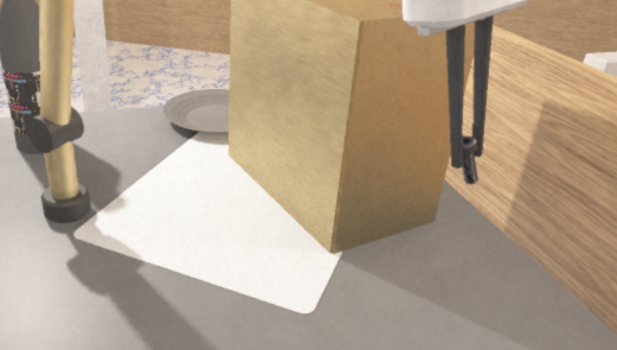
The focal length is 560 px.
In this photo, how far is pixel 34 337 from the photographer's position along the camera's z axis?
60.9 cm

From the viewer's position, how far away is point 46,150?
0.739 meters

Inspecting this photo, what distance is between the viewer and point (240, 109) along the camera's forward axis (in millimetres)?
940

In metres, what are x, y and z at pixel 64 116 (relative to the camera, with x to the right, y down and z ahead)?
(-0.334, -0.080, 0.733)

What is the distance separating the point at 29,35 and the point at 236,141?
1.273ft

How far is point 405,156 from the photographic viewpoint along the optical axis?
0.785m

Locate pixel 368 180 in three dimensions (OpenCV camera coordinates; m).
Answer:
(0.079, 0.008, 0.767)

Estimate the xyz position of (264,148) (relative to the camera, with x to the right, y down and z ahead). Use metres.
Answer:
(-0.072, -0.042, 0.897)

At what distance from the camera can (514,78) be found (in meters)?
1.088

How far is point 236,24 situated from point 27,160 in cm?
44.4

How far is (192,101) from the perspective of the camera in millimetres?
1204

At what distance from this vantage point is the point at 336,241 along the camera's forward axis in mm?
788

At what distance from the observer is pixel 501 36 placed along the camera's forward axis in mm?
1108

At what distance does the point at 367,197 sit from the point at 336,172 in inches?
2.72

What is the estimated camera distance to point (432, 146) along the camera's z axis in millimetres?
808

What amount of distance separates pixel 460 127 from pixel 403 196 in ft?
1.143
